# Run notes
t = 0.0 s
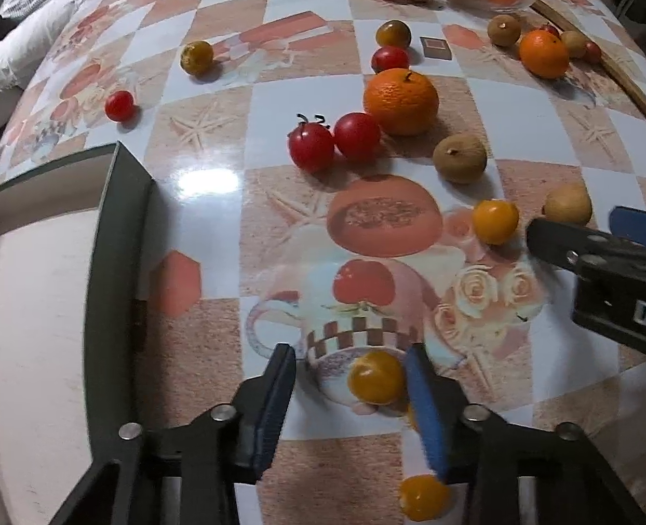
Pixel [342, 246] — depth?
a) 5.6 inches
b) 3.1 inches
a
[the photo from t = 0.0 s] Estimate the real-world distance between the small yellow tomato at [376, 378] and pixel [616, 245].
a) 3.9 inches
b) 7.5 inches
a
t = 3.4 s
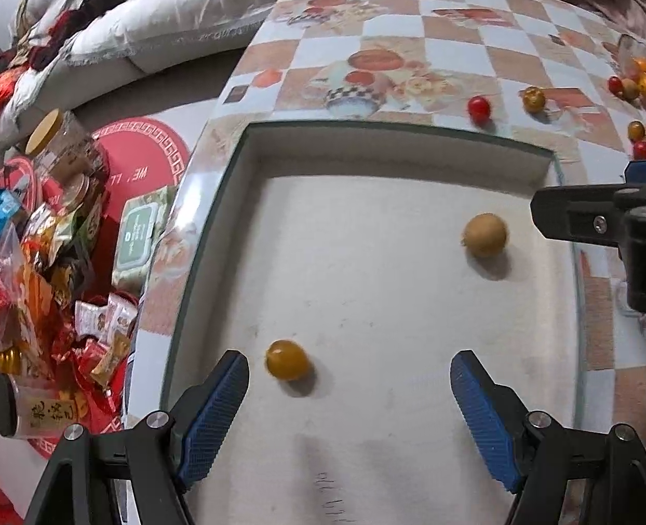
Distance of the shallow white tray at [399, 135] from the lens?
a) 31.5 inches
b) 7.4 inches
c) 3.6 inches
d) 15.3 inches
b
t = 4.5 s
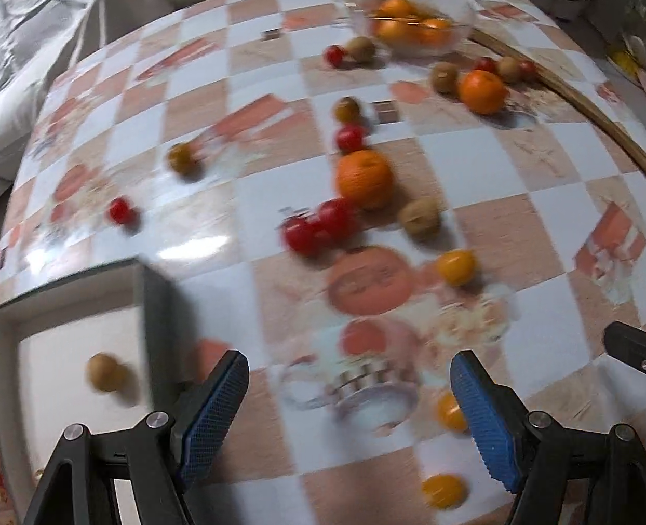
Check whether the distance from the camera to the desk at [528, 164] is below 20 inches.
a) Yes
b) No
a
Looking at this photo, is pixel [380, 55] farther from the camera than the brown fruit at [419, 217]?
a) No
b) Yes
b
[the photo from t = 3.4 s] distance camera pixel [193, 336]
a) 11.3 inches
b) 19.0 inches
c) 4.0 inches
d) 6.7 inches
d
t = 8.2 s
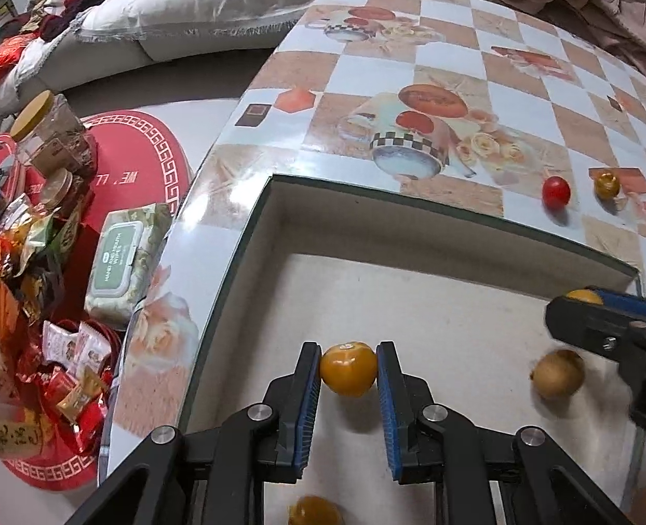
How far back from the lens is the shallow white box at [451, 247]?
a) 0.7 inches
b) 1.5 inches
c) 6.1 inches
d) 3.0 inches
c
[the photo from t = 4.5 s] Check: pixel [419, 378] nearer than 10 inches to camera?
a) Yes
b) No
a
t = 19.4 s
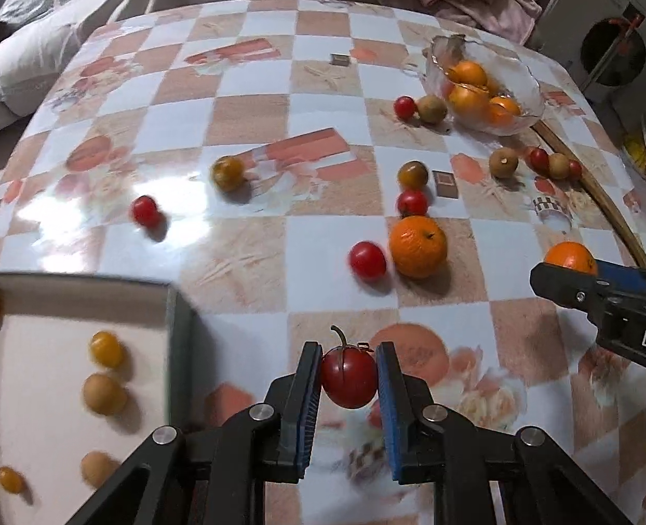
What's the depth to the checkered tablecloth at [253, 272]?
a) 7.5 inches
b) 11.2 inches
a
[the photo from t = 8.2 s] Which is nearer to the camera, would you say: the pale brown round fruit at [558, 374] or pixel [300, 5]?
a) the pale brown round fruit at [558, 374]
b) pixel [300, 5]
a
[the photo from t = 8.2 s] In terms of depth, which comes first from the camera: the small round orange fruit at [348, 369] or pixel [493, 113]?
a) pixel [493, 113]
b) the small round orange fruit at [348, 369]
b
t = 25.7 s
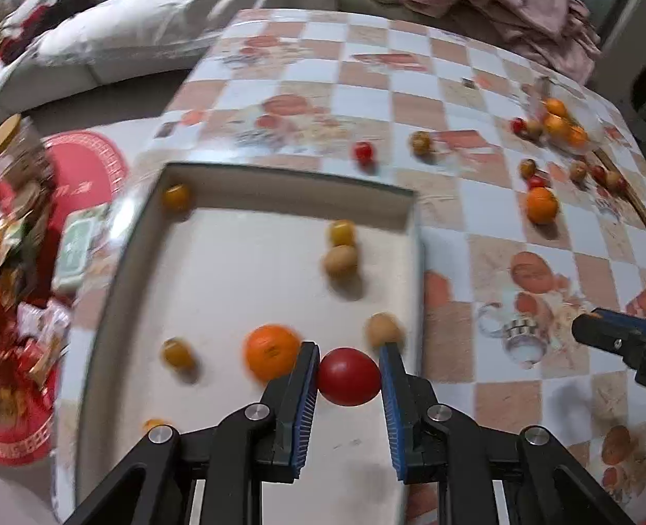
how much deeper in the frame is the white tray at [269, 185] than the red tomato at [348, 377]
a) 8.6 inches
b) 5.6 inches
b
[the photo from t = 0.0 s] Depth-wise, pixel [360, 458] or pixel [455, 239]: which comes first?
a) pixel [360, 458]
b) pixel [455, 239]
a
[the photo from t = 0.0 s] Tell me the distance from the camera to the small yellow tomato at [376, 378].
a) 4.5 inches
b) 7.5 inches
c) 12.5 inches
a
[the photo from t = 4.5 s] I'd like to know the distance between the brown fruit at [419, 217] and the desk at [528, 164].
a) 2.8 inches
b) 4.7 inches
b
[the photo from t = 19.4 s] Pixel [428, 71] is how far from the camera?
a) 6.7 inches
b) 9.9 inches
b
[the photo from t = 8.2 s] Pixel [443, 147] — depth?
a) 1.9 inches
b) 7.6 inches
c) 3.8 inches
b
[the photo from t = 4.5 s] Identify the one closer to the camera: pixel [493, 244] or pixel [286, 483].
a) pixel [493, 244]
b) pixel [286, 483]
b
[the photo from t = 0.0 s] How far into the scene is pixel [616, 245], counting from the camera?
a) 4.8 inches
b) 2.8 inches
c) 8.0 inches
b
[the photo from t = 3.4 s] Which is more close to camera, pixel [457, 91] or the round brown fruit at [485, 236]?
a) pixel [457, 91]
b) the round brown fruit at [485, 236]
b
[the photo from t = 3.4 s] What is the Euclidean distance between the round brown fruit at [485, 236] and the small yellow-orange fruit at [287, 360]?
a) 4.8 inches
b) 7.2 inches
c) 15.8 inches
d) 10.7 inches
a
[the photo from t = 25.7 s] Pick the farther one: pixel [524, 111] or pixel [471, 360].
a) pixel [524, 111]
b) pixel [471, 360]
a
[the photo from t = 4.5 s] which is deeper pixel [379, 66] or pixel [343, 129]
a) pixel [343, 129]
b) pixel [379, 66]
b
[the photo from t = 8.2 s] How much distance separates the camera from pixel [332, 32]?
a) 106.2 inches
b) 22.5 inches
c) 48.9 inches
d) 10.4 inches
d
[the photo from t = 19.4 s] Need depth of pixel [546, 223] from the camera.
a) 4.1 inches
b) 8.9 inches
b
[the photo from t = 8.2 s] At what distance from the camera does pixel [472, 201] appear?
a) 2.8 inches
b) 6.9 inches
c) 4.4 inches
b
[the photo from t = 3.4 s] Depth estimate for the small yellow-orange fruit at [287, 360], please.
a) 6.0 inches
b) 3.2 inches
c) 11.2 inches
a
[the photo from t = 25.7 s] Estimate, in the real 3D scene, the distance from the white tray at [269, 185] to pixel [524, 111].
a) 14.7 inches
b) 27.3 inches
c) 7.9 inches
a
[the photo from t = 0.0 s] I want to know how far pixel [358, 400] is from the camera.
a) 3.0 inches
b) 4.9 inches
b
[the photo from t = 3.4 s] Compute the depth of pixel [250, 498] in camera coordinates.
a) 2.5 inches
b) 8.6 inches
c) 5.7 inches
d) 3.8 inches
c
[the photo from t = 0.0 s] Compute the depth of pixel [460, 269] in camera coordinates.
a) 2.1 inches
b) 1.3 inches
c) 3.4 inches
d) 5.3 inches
d
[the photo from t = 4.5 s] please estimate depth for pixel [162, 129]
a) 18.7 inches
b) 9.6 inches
b
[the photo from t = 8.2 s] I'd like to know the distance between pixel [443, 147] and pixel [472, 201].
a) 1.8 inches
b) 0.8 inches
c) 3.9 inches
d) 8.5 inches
a
